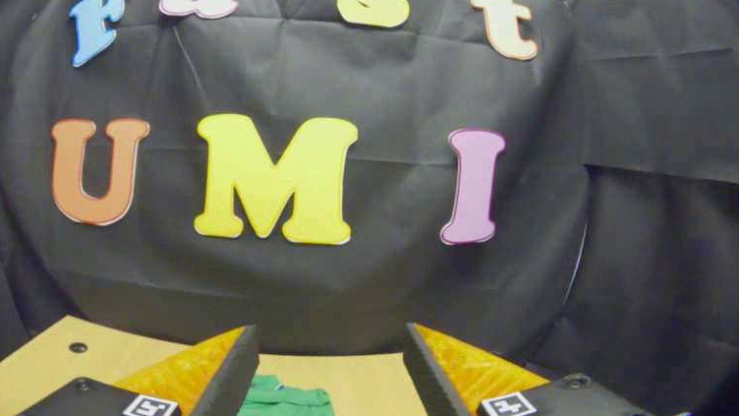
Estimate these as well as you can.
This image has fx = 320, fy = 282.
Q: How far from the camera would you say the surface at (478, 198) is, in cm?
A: The surface at (478, 198) lies at roughly 76.1cm from the camera.
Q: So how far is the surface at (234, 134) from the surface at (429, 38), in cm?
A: distance from the surface at (234, 134) to the surface at (429, 38) is roughly 56.2cm
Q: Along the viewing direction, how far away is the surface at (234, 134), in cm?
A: Relative to the camera, the surface at (234, 134) sits at a depth of 62.2cm.
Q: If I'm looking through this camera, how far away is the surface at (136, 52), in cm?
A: The range from the camera to the surface at (136, 52) is 51.7cm.
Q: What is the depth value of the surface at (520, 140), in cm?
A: The scene depth at the surface at (520, 140) is 77.3cm.
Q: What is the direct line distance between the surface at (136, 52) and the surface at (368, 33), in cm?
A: Straight-line distance, the surface at (136, 52) to the surface at (368, 33): 58.1cm.
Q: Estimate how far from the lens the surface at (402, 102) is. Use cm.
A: From where the picture was taken, the surface at (402, 102) is about 70.3cm away.
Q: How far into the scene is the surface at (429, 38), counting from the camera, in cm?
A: The distance between the camera and the surface at (429, 38) comes out to 70.5cm.
